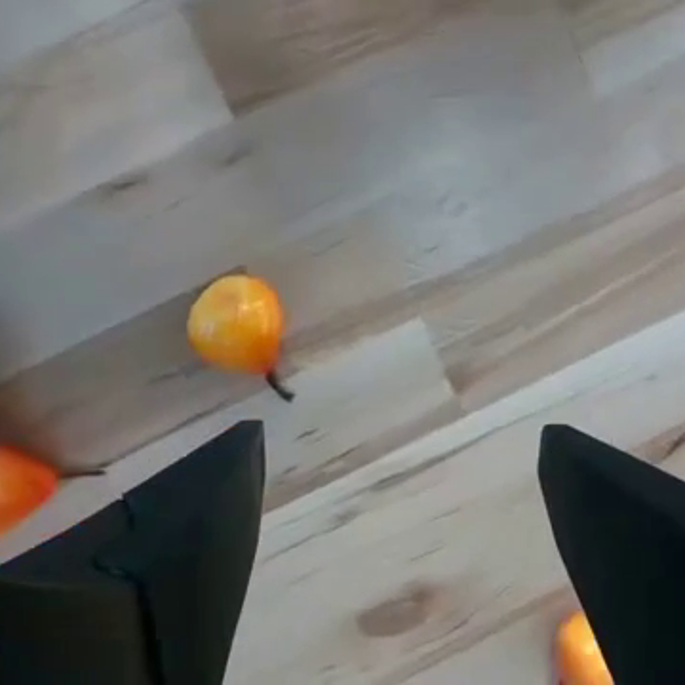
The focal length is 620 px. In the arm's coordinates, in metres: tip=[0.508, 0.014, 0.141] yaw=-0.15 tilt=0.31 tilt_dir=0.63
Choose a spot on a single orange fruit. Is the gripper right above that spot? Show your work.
Single orange fruit: pixel (236, 326)
Spot straight below the gripper: (299, 359)
Gap right in the image ≈ -0.022 m
Gap up in the image ≈ 0.015 m
Image right, in the arm's axes = (cos(yaw), sin(yaw)) = (cos(-0.15), sin(-0.15)) = (0.989, -0.149)
Image up, in the arm's axes = (-sin(yaw), cos(yaw)) = (0.149, 0.989)
Move = gap right × image right + gap up × image up = -0.022 × (0.989, -0.149) + 0.015 × (0.149, 0.989) = (-0.020, 0.018) m
Goal = tip + move = (0.508, 0.014) + (-0.020, 0.018) = (0.488, 0.032) m
Distance to move = √((-0.020)² + 0.018²) = 0.027 m
Lined up (within 0.02 m)? 0.027 ≥ 0.02, so no
